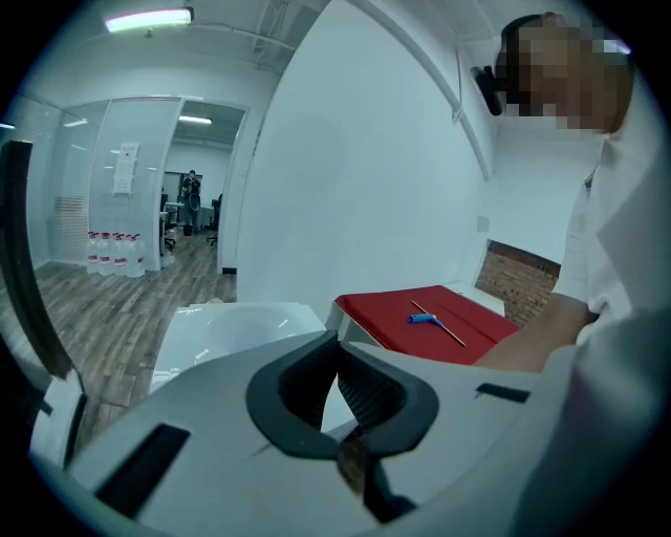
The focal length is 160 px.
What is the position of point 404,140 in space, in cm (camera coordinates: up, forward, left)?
(56.9, 58.0, -31.4)

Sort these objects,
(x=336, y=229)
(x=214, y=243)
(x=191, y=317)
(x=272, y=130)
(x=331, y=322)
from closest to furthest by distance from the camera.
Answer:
(x=191, y=317) < (x=272, y=130) < (x=336, y=229) < (x=331, y=322) < (x=214, y=243)

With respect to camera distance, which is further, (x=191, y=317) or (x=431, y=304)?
(x=431, y=304)

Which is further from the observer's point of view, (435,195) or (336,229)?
(435,195)

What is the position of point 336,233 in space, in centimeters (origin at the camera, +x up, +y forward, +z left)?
(11.2, 57.0, -0.2)

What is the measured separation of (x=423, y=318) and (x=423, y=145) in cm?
86.2

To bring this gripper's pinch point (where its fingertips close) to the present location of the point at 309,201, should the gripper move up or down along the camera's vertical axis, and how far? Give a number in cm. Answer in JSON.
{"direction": "up", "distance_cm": 25.0}

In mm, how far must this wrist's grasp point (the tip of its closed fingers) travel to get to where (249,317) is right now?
229

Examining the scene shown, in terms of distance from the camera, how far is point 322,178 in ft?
1.545

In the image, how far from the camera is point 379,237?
69.7 centimetres

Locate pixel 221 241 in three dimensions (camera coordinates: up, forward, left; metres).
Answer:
(0.313, 1.931, 1.597)

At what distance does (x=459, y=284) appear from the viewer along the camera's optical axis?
1610mm

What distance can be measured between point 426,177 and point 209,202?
17.424 ft

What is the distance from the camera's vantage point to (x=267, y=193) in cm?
40.5

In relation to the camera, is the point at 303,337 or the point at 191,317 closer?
the point at 303,337

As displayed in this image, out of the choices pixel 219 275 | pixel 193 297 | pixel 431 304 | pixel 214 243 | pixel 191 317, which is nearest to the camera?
pixel 191 317

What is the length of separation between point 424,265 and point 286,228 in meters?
0.975

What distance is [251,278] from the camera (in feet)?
1.513

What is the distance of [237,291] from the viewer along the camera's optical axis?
0.452 metres

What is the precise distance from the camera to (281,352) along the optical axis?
0.075 meters

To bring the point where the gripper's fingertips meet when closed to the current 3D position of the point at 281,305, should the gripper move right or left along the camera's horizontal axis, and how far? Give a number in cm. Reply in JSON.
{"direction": "left", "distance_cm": 13.2}

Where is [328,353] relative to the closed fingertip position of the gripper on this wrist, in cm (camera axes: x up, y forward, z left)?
(-0.5, -1.6, 1.2)

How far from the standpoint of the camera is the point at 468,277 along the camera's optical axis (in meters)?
1.756

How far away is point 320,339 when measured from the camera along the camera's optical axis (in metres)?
0.094

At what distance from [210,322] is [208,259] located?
2.954 meters

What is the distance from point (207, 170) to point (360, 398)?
18.648ft

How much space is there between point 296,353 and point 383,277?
78.9 cm
